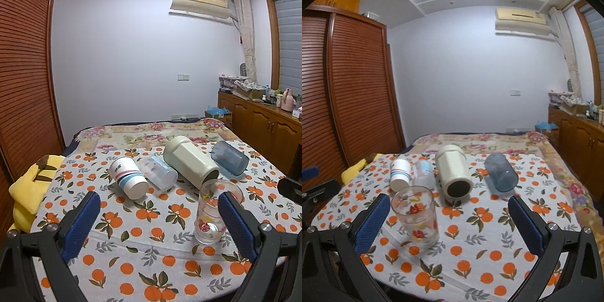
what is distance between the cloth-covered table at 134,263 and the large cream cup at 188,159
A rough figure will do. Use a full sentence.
The distance from the cloth-covered table at 134,263 to the large cream cup at 188,159 is 25 cm.

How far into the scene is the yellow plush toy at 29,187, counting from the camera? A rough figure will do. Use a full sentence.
The camera sees the yellow plush toy at 29,187 at a depth of 46 cm.

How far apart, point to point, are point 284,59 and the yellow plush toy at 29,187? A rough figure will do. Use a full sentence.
As the crow flies, point 284,59 to the yellow plush toy at 29,187 is 256 cm.

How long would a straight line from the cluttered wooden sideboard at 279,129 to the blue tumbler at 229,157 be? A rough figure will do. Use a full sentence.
The cluttered wooden sideboard at 279,129 and the blue tumbler at 229,157 sit about 132 cm from each other.

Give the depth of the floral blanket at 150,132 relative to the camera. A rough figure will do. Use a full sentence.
The floral blanket at 150,132 lies at roughly 140 cm from the camera.

